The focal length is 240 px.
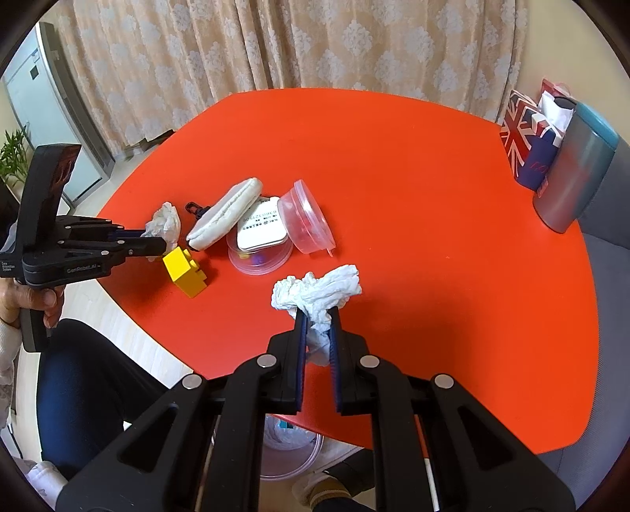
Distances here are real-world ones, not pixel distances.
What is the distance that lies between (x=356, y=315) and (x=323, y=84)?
119.3 cm

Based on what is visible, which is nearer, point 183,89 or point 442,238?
point 442,238

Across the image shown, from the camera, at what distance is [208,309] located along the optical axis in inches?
7.32

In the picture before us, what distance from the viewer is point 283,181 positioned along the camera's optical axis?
0.263 meters

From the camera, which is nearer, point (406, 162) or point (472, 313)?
point (472, 313)

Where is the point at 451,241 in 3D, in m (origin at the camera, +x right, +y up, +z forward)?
(0.126, 0.013, 0.197)

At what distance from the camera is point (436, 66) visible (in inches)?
29.51

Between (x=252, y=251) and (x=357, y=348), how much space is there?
123mm

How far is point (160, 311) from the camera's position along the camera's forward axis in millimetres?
188

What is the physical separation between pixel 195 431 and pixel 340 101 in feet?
1.575

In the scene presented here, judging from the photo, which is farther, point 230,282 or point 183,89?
point 183,89

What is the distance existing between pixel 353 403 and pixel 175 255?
0.181 metres

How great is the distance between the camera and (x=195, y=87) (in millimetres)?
975

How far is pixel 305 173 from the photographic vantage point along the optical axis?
0.266 m

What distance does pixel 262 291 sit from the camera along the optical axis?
0.627ft

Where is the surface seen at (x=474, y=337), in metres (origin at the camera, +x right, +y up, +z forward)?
(0.122, -0.063, 0.148)

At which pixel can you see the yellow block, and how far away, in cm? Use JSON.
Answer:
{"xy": [184, 271], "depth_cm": 17.2}

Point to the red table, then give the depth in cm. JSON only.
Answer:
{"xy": [433, 196], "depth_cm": 22.9}

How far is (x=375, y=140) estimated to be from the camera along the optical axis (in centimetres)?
29.4
